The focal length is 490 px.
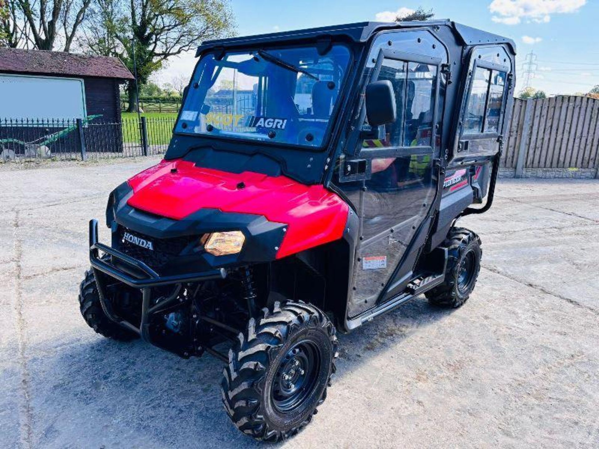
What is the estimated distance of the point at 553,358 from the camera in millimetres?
3971

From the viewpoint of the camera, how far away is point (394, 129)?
11.2 feet

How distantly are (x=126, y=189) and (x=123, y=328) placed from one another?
3.42ft

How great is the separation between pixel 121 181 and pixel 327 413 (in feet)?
29.5

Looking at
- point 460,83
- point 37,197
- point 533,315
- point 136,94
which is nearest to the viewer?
point 460,83

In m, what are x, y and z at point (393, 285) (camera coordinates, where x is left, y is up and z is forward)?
(-0.74, -0.49, 3.87)

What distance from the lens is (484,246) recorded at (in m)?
6.87

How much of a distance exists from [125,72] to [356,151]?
56.2 feet

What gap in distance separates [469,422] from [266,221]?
1881 millimetres

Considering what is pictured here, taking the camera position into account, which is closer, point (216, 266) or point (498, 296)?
point (216, 266)

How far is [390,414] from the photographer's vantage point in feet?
10.5

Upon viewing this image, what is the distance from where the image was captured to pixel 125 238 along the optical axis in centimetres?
311

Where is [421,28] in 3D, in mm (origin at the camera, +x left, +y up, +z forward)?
(-861, 1389, 3447)

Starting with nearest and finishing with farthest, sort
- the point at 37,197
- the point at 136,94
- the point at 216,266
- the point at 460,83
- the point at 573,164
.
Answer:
the point at 216,266 < the point at 460,83 < the point at 37,197 < the point at 573,164 < the point at 136,94

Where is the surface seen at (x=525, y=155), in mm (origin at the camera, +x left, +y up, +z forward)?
(-5758, 1771, 12438)

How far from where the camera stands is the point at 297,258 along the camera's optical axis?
3098 millimetres

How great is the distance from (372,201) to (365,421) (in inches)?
57.0

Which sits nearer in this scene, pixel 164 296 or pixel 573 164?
pixel 164 296

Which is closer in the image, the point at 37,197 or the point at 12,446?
the point at 12,446

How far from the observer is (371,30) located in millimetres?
3033

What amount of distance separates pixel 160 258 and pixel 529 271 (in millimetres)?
4730

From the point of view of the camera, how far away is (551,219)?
852cm

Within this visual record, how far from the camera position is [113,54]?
3481 cm
